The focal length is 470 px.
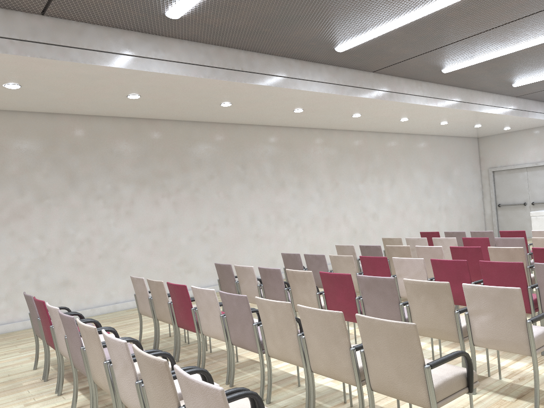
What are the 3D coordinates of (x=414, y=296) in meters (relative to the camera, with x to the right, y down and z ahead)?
(1.23, 0.79, 4.07)

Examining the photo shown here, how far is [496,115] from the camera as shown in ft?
38.8

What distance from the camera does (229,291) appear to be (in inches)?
259

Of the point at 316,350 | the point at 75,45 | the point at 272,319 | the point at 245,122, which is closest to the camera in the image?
the point at 316,350

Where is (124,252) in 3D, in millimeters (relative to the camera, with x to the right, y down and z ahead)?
(-2691, 876, 8568)

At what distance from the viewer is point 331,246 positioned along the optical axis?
11.7m

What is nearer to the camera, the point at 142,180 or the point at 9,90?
the point at 9,90

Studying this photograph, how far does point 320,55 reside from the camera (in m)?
7.58

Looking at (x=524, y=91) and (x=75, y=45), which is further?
(x=524, y=91)

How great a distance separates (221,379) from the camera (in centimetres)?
451

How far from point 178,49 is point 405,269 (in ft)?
13.5

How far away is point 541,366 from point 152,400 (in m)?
3.48

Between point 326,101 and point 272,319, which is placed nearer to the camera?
point 272,319

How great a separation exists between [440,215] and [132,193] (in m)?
9.83

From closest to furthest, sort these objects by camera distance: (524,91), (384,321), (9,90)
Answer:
(384,321) → (9,90) → (524,91)

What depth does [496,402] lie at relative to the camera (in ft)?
11.6

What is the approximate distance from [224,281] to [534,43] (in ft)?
20.7

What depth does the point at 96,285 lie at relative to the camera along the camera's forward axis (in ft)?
27.0

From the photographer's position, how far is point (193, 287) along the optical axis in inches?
182

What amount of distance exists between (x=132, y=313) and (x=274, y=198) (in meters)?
4.13

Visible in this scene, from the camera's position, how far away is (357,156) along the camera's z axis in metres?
12.5

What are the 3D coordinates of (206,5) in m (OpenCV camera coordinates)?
(-0.75, -2.30, 5.44)

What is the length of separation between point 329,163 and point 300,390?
27.2 feet
